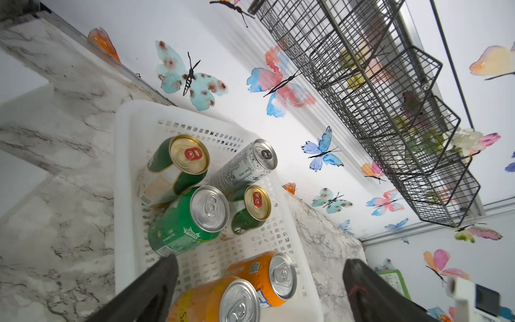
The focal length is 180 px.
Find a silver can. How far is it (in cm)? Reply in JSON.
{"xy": [254, 162], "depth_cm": 27.4}
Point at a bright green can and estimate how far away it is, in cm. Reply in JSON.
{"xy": [190, 224], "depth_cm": 19.9}
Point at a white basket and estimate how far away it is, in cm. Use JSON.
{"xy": [147, 122], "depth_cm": 24.2}
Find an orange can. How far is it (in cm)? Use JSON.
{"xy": [267, 270], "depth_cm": 24.2}
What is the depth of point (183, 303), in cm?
21.6
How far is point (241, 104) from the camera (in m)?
0.411
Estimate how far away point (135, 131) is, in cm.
22.4
